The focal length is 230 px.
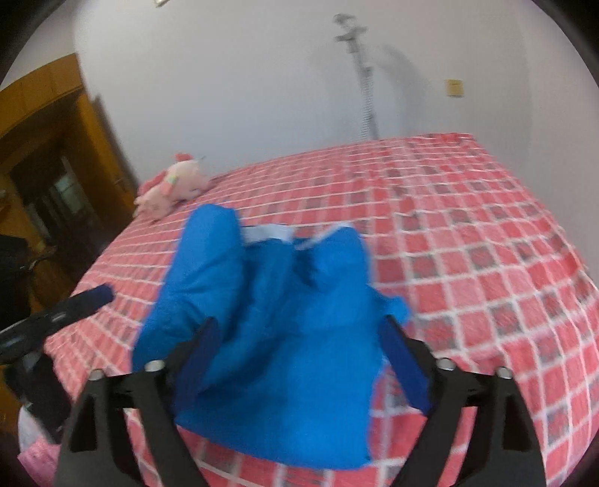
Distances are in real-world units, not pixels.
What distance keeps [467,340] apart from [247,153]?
1.37m

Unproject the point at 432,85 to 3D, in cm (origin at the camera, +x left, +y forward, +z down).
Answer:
(-63.9, 73.6, -81.6)

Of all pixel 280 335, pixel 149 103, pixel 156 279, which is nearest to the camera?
pixel 280 335

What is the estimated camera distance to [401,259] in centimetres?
29.8

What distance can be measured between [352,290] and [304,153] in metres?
0.70

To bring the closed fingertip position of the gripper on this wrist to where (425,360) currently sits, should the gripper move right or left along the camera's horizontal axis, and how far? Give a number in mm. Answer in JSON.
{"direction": "right", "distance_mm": 48}

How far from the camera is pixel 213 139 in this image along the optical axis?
122.6 centimetres

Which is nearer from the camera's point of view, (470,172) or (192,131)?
(470,172)

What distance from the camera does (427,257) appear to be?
0.938 ft

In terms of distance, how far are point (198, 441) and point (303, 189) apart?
0.53 meters

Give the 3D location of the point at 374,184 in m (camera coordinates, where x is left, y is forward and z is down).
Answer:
(-0.164, 0.467, -0.154)

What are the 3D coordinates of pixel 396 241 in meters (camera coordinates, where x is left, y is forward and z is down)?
(-0.147, 0.328, -0.022)

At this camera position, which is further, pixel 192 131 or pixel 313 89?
pixel 192 131

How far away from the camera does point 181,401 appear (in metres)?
0.06

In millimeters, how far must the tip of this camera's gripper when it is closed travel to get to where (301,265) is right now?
146

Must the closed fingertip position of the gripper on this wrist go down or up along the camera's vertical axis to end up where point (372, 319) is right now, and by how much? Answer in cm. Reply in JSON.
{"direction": "down", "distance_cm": 2.3}

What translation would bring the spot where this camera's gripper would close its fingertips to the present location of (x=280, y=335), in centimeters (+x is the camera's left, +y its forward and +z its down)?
(2.0, 8.6, 4.1)

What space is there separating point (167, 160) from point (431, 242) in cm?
173.7

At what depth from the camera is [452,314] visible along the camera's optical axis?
215 millimetres

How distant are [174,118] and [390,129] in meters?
1.31

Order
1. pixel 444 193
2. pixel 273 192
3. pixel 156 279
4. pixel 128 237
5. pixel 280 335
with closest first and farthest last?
pixel 280 335, pixel 444 193, pixel 156 279, pixel 273 192, pixel 128 237

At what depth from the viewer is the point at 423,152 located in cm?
54.8

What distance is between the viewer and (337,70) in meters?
0.82

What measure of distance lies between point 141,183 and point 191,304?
79.90 inches

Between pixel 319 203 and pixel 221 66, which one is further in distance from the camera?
pixel 221 66

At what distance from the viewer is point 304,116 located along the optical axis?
1035mm

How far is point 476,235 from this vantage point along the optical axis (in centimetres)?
28.1
